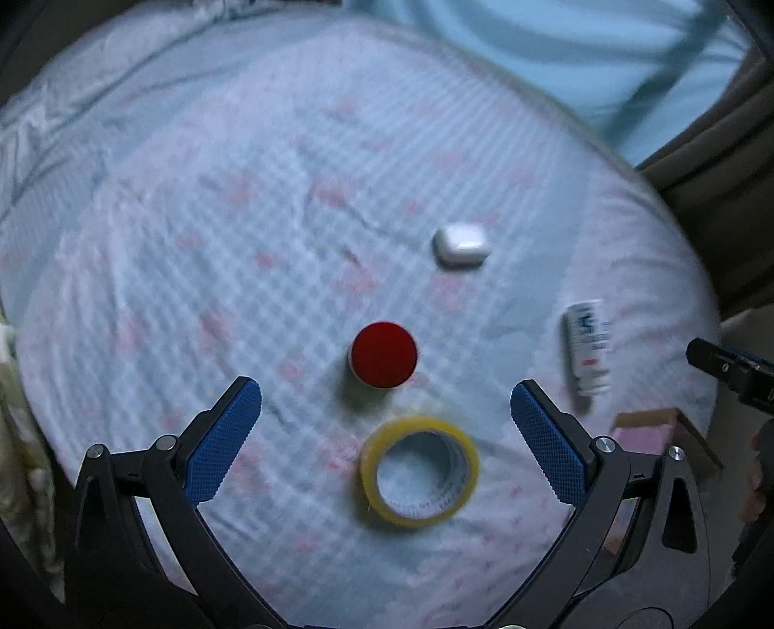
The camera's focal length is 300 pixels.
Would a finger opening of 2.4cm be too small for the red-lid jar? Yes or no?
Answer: Yes.
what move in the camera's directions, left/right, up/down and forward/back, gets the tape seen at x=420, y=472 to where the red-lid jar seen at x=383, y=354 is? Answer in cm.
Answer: left: 3, up: 11, back: 1
